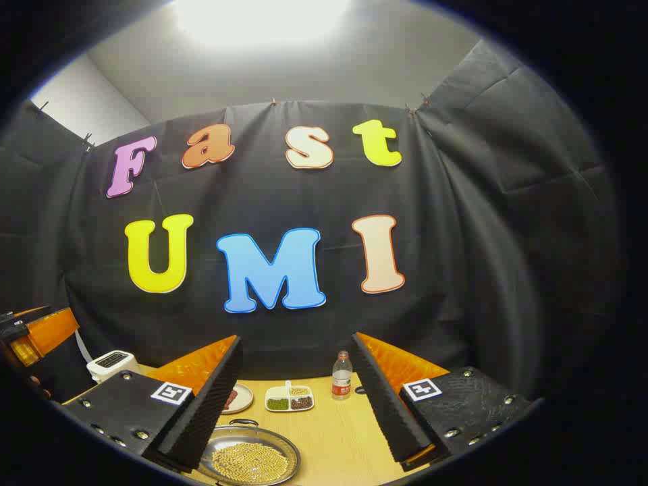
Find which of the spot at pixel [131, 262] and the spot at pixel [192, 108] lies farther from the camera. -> Of the two, the spot at pixel [131, 262] and the spot at pixel [192, 108], the farther is the spot at pixel [192, 108].
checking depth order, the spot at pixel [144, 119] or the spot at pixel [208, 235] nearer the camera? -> Of the spot at pixel [208, 235] and the spot at pixel [144, 119], the one nearer the lens is the spot at pixel [208, 235].
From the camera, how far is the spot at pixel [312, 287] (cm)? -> From the lens, the spot at pixel [312, 287] is about 69.2 centimetres away.
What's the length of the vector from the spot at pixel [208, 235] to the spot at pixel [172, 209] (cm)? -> The estimated distance from the spot at pixel [172, 209] to the spot at pixel [208, 235] is 21.1 centimetres.
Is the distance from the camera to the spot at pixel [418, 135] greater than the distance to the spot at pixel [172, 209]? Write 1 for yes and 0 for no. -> 1
